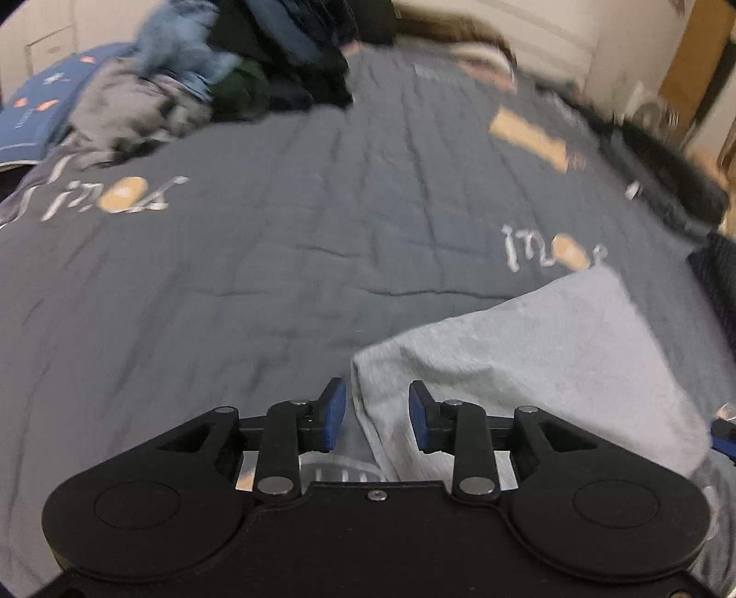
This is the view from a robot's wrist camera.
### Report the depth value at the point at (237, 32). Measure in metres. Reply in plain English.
Depth: 0.37 m.

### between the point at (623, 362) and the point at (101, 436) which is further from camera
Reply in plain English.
The point at (623, 362) lies farther out.

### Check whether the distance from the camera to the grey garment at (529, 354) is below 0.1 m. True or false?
false

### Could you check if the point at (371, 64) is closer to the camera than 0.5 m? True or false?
false

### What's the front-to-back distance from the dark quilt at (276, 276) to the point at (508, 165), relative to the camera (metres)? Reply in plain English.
0.24 m.

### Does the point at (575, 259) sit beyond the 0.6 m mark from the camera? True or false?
false

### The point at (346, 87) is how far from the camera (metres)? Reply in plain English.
I'd estimate 0.55 m.

